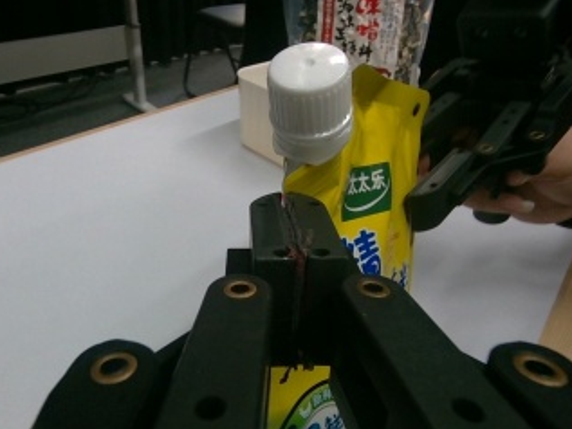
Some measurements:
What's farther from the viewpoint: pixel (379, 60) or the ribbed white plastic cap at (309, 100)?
pixel (379, 60)
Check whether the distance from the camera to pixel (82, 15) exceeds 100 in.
no
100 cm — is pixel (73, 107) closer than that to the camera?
no
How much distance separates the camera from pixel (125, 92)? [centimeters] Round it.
207 cm
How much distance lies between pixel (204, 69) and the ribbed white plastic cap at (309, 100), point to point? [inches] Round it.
105 in
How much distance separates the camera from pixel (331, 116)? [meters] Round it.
0.10 m
